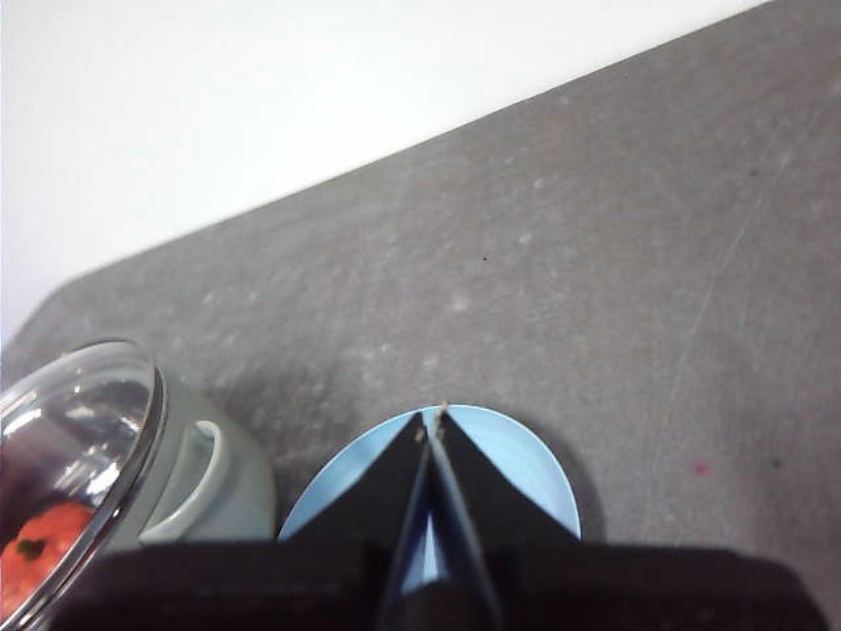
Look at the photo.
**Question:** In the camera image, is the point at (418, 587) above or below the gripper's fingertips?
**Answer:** In the camera image, the point at (418, 587) is below the gripper's fingertips.

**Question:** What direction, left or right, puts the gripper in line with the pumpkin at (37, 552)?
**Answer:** Left for the pumpkin at (37, 552).

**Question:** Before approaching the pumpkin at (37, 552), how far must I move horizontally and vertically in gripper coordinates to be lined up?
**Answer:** Move 23.7cm to the left and 19.2cm down.

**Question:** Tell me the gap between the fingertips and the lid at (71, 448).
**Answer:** Distance is 42.0cm.

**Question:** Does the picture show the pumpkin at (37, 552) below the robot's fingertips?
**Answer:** Yes.

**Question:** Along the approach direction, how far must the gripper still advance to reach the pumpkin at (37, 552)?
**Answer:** Around 16.7cm to go.

